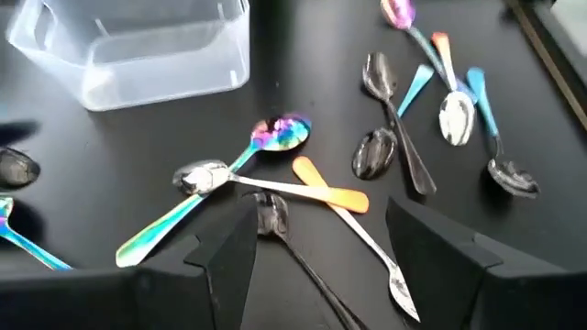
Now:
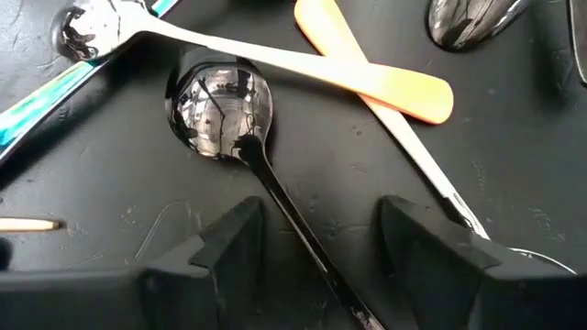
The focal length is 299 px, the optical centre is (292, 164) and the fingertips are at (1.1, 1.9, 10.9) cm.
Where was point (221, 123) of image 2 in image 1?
[263, 219]
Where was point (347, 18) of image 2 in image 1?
[316, 168]
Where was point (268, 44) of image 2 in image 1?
[282, 182]
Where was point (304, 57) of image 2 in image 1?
[299, 186]
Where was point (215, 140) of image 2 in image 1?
[261, 227]
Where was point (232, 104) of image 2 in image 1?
[266, 210]
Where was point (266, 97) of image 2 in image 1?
[283, 206]
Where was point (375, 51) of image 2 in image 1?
[331, 181]
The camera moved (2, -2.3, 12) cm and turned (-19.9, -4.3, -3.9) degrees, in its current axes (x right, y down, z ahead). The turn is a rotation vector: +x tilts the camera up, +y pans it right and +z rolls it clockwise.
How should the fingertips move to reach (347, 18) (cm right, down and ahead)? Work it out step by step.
Same point in image 1: (316, 168)
Lens distortion: too large to triangulate
Estimated depth ~ 11.8 cm
Right of the camera = (x - centre x) * depth / focal length = (347 - 292) * 11.8 / 299 = 2.2 cm
Down from the camera = (y - centre y) * depth / focal length = (18 - 164) * 11.8 / 299 = -5.8 cm
From the fingertips = (right, down, depth) - fingertips = (2.2, -5.8, 11.8) - (1.1, 1.9, 10.9) = (1.1, -7.7, 0.9) cm
Would closing now pinch that exact spot? no
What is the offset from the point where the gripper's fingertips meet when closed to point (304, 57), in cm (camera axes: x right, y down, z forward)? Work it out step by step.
Same point in image 1: (299, 186)
Lens distortion: small, but there's too little parallax to triangulate reliably
Estimated depth ~ 10.6 cm
Right of the camera = (x - centre x) * depth / focal length = (304 - 292) * 10.6 / 299 = 0.4 cm
Down from the camera = (y - centre y) * depth / focal length = (57 - 164) * 10.6 / 299 = -3.8 cm
From the fingertips = (right, down, depth) - fingertips = (0.4, -3.8, 10.6) - (1.1, 1.9, 10.9) = (-0.7, -5.7, -0.3) cm
Would closing now pinch that exact spot? no
